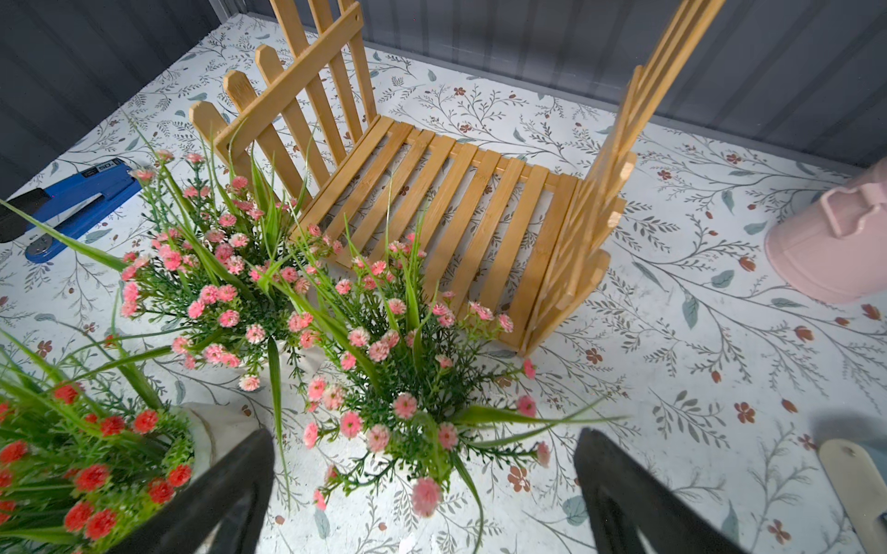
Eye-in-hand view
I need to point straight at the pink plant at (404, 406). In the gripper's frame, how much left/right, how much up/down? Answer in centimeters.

1.3 cm left, 2.2 cm down

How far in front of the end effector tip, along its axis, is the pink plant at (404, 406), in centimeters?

3.5 cm

